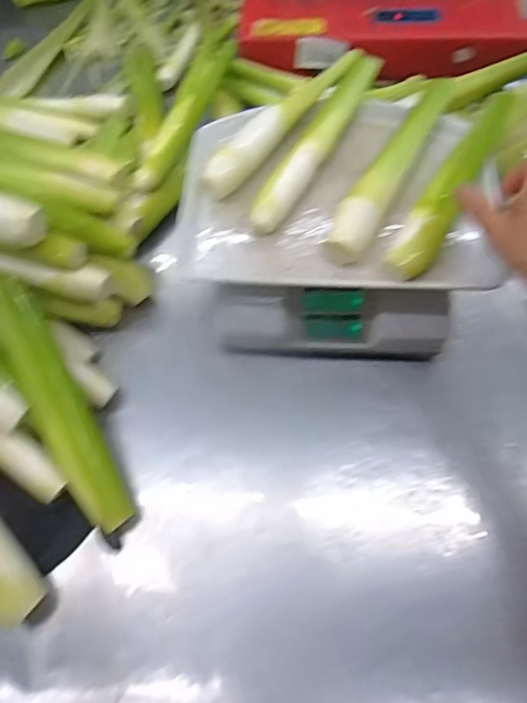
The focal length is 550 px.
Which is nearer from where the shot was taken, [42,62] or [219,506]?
[219,506]

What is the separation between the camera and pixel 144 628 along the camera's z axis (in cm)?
50.6

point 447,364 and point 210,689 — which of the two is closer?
point 210,689

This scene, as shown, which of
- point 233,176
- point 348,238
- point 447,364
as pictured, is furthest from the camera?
point 447,364

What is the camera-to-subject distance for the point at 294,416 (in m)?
0.565

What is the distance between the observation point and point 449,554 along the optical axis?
518 millimetres

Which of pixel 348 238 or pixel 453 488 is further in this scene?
pixel 453 488

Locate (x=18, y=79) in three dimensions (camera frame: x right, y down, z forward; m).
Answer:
(-0.371, -0.411, 0.787)

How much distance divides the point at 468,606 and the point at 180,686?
0.254 metres

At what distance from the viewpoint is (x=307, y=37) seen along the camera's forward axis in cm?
68.4

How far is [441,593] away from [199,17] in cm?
82.0

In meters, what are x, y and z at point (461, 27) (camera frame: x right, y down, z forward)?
(0.258, -0.420, 0.666)

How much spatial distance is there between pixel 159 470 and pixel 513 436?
0.352 meters

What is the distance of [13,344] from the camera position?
517mm

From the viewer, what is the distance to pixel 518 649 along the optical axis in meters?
0.489

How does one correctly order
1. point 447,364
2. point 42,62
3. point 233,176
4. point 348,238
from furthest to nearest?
point 42,62 > point 447,364 > point 233,176 > point 348,238

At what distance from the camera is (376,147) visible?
1.770 ft

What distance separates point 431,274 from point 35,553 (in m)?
0.436

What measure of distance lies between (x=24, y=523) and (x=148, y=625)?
142mm

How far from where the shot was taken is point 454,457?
55.7cm

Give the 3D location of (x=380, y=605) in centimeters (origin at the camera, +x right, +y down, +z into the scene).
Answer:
(10.4, 22.1, 50.8)

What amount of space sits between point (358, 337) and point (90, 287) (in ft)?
0.894

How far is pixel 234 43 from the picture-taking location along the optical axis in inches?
27.67
